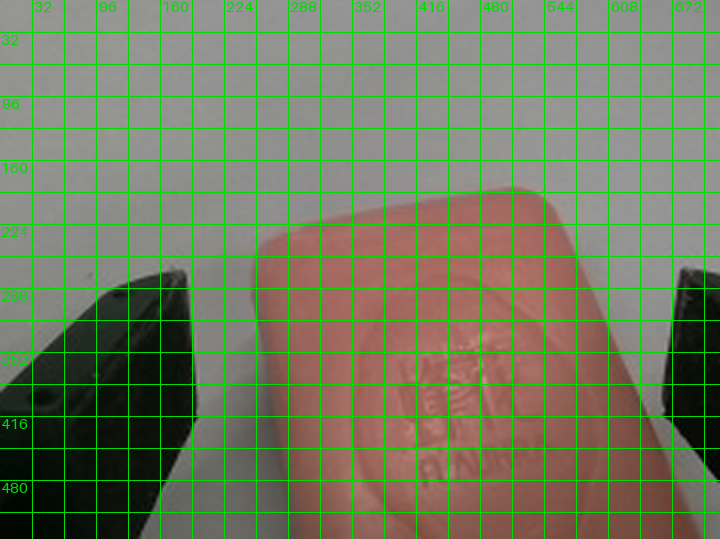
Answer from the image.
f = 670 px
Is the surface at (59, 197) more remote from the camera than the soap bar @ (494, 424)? Yes.
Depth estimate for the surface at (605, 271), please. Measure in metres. It's about 0.133 metres away.
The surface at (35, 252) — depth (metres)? 0.134 metres from the camera.
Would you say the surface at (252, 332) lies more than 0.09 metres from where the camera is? Yes.
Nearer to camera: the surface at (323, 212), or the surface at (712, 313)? Closer: the surface at (712, 313)
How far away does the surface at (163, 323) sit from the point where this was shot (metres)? Estimated at 0.085 metres.
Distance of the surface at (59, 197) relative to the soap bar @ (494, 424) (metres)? Approximately 0.104 metres.
